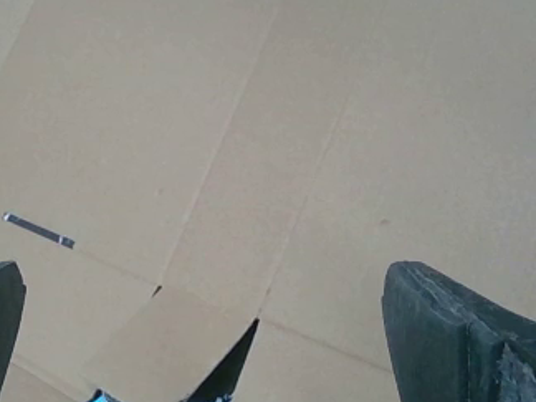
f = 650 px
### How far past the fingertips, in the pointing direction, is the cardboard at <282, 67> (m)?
Approx. 0.177m.

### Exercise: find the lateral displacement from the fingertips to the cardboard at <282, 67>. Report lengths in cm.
3.6cm to the right, more or less.

